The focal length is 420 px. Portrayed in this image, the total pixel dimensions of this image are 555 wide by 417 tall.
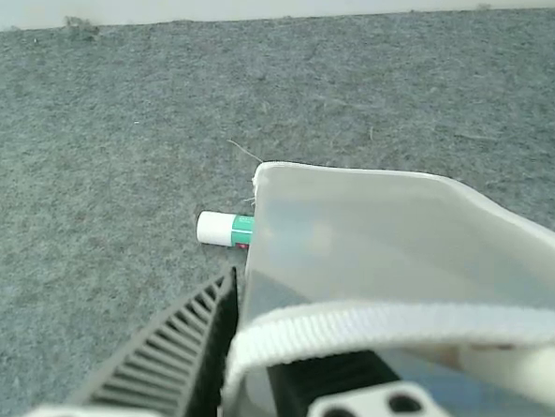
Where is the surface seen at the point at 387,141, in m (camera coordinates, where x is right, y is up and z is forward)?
(0.071, 0.043, 0.273)

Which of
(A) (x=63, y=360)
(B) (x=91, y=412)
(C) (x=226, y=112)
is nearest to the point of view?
(B) (x=91, y=412)

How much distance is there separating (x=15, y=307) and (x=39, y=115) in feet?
0.494

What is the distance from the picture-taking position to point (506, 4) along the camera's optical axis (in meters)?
0.340

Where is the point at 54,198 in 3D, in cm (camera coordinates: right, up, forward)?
(-14.0, 0.6, 26.9)

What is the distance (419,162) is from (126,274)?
0.185 m

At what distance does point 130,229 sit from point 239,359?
178mm

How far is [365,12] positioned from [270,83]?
0.115 metres

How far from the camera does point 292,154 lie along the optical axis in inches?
10.83

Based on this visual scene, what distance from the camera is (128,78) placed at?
1.075ft

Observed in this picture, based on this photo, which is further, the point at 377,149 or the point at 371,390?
the point at 377,149

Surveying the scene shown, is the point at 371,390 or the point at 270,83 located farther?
the point at 270,83

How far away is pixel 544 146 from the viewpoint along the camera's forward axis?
0.259 metres

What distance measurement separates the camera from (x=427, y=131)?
273mm

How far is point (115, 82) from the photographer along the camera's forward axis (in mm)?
326

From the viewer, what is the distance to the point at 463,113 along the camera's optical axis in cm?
27.9

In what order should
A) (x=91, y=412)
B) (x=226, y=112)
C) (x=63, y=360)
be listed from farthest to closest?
(x=226, y=112) → (x=63, y=360) → (x=91, y=412)

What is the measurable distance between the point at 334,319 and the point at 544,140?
23.8 centimetres

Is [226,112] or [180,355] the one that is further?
[226,112]

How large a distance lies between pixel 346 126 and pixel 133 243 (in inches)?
6.09

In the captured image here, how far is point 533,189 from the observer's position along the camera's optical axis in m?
0.244

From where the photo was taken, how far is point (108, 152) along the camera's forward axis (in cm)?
28.8

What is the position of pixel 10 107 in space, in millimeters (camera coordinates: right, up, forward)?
(-199, 76, 321)
